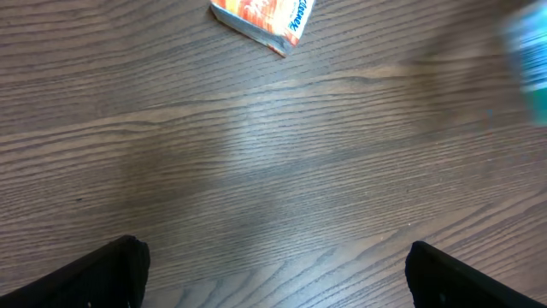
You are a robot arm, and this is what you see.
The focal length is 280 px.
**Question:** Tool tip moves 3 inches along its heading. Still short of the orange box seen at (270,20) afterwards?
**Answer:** yep

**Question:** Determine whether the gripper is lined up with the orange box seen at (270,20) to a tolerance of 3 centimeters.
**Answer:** nope

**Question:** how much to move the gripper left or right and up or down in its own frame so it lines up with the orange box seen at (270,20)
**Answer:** left 0.1 inches / up 2.8 inches

